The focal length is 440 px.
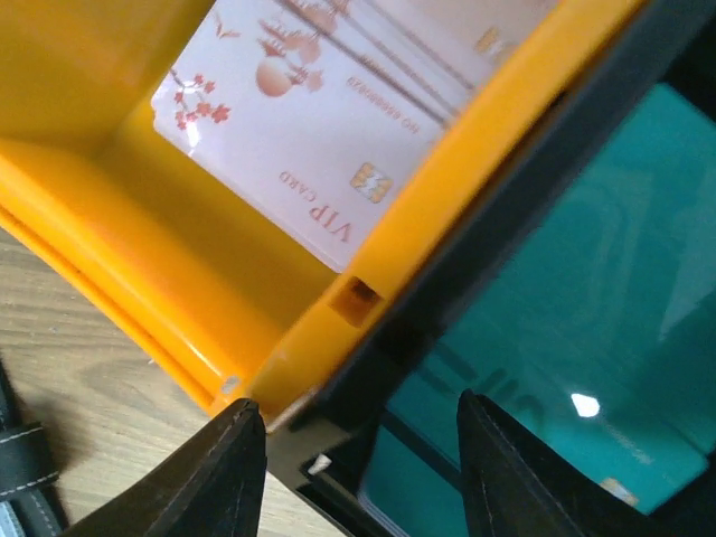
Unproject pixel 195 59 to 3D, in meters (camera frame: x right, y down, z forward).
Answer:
(-0.054, -0.069, 0.143)

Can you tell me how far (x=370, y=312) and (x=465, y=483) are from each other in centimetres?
4.3

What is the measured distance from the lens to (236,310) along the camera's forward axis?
5.09 inches

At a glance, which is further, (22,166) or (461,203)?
(22,166)

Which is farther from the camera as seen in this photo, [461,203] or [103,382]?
[103,382]

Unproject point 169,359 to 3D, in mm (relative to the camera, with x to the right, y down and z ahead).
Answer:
(-49, 23, 113)

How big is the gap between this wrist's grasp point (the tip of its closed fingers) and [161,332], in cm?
5.6

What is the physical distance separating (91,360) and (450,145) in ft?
0.50

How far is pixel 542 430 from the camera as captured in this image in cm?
14.4

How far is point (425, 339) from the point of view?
3.05 inches

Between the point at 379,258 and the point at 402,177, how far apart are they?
0.207ft

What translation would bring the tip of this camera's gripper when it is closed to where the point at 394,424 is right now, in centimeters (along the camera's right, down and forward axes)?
(1.1, 2.0, 5.3)

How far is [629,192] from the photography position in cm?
13.8

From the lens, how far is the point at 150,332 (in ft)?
0.37

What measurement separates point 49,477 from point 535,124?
0.594ft

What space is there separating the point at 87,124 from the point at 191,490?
132mm

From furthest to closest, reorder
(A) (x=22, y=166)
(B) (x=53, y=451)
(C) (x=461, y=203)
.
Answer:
(B) (x=53, y=451), (A) (x=22, y=166), (C) (x=461, y=203)

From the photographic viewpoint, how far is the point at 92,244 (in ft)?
0.37

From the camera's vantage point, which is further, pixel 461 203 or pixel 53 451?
pixel 53 451

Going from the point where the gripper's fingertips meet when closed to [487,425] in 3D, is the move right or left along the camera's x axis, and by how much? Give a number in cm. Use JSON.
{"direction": "right", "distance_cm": 2.2}

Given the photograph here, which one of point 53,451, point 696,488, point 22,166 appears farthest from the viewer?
point 53,451

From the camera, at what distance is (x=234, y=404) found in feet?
0.29

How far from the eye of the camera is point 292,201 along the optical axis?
14.0 centimetres

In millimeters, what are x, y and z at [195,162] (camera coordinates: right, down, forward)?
(-56, -37, 149)

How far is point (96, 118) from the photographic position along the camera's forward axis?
0.473ft

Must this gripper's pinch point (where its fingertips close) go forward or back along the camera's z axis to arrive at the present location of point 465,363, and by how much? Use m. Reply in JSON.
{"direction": "forward", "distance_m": 0.050}
